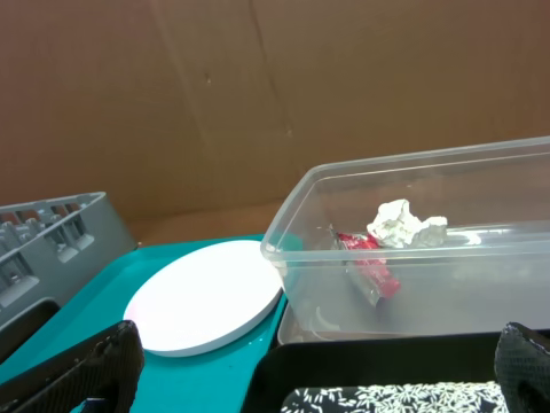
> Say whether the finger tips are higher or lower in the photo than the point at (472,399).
higher
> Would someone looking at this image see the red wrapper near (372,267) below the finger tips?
no
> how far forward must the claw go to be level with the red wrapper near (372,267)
approx. 163 millimeters
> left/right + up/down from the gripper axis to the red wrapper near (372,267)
41 millimeters right and 88 millimeters down
